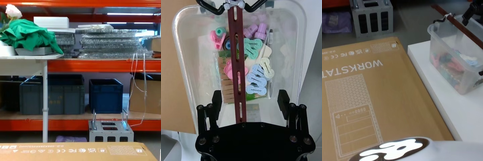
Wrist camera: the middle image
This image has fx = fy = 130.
The depth of the spot at x=210, y=74 is 14.3 in.
In camera coordinates, the spot at x=279, y=42 has a depth of 12.9 in.
Relative to the camera, the spot at x=218, y=69 sits at a depth of 13.7 in.
From where the picture was taken, the spot at x=180, y=70 is about 17.0 in away.
The spot at x=167, y=110 appears at a camera distance of 19.4 in.
